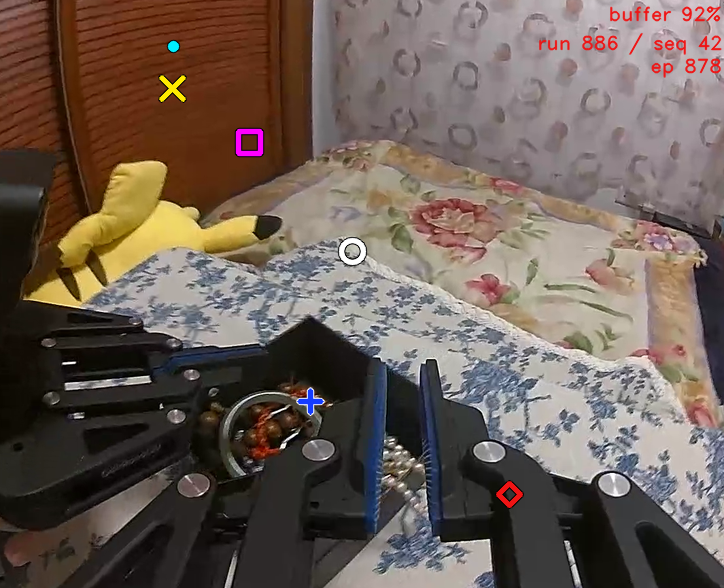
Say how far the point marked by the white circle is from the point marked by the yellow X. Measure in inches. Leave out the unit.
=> 25.0
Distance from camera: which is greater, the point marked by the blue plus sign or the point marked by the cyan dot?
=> point marked by the cyan dot
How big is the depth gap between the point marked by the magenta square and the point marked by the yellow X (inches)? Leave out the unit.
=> 13.3
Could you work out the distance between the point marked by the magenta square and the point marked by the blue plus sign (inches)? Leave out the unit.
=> 44.1
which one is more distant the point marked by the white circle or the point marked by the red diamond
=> point marked by the white circle
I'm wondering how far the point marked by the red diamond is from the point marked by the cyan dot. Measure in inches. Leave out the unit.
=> 43.3
